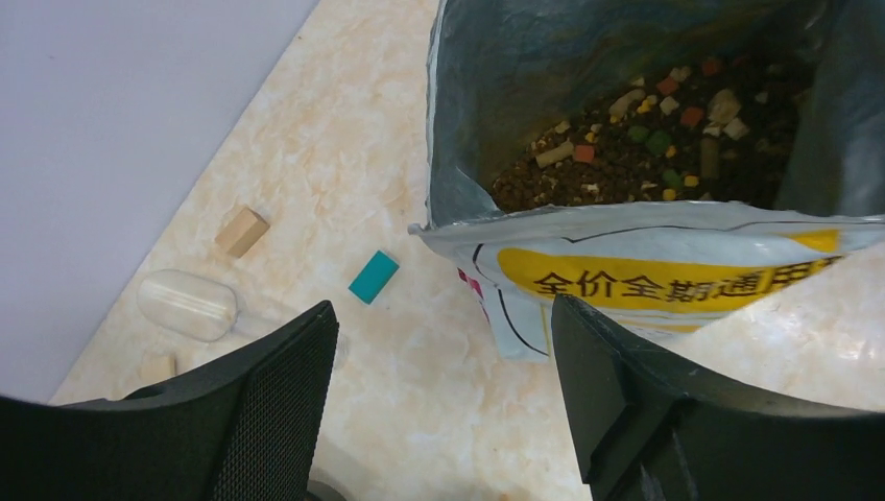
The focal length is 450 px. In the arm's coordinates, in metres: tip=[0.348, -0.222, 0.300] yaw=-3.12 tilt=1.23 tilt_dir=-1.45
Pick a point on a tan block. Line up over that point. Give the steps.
Tan block: at (244, 230)
Spot straight below the gripper: (531, 374)
Offset right in the image ≈ -0.295 m
Offset up in the image ≈ 0.152 m
Image right, in the arm's axes = (cos(yaw), sin(yaw)) = (cos(-3.12), sin(-3.12)) = (-1.000, -0.022)
Image up, in the arm's axes = (-sin(yaw), cos(yaw)) = (0.022, -1.000)
Move = offset right × image right + offset up × image up = -0.295 × (-1.000, -0.022) + 0.152 × (0.022, -1.000) = (0.298, -0.146) m
Target = tip + move = (0.348, -0.222) + (0.298, -0.146) = (0.646, -0.368) m
Distance to move = √(0.298² + (-0.146)²) = 0.332 m
Already lined up (within 0.02 m)? 0.332 ≥ 0.02, so no
